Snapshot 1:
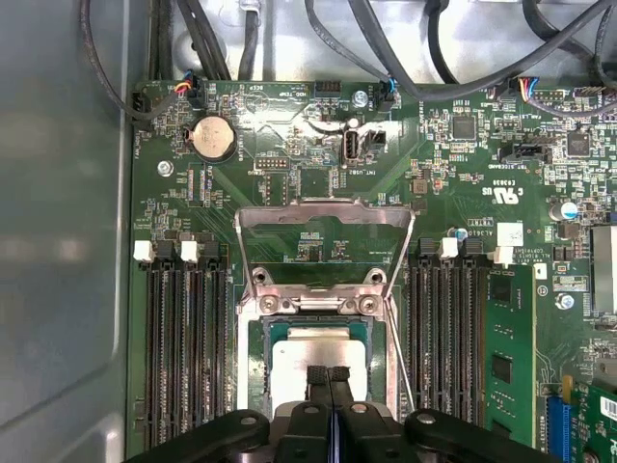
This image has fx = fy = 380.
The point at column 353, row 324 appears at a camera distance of 177 mm.
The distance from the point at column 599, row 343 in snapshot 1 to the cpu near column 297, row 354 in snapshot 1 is 148 mm.
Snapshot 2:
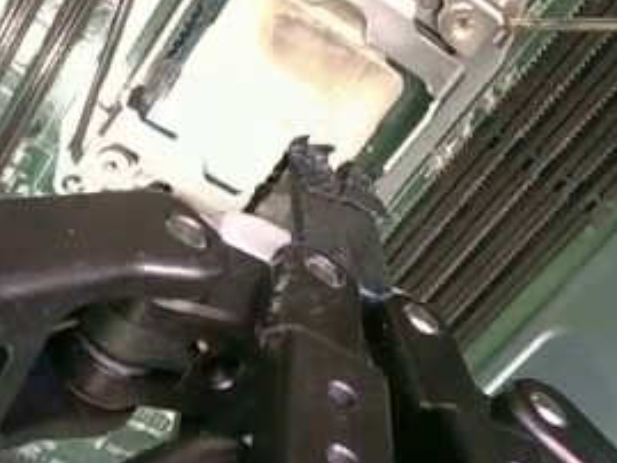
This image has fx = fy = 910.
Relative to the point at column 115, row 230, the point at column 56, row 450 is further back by 154 mm.
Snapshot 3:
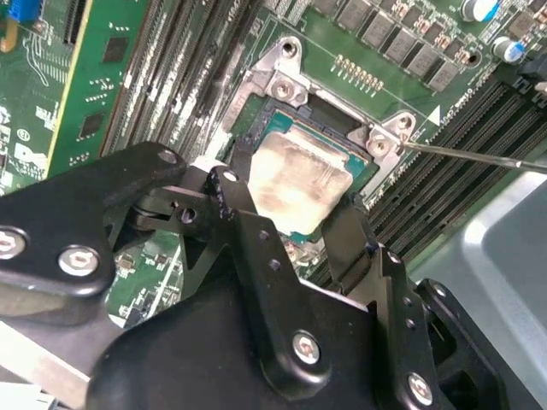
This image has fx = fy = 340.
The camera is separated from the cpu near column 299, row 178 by 144 mm.
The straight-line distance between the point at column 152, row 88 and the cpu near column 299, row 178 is 69 mm.
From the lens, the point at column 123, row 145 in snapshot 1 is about 179 mm away.
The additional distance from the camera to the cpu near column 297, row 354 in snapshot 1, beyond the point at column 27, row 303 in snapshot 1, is 55 mm.
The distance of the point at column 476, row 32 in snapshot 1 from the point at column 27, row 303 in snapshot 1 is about 238 mm.
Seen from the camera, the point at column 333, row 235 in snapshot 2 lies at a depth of 142 mm.
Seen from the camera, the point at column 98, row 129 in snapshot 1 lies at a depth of 159 mm.
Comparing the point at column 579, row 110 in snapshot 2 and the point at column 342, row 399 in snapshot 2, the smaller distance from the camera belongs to the point at column 342, row 399 in snapshot 2.
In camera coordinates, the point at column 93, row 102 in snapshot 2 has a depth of 199 mm.
